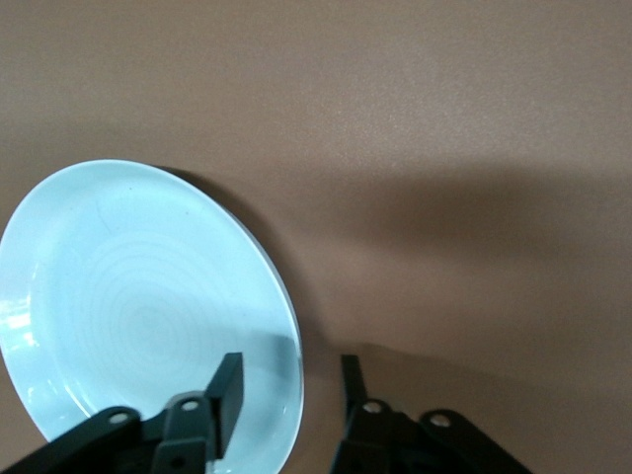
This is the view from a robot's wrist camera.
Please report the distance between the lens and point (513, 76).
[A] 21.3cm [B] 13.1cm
B
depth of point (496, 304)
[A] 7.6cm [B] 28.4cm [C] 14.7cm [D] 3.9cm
C
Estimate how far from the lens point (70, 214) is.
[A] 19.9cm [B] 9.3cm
A
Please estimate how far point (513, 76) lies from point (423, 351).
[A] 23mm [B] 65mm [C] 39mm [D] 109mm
D
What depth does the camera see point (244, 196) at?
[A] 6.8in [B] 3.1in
A
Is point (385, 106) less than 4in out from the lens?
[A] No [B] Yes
A
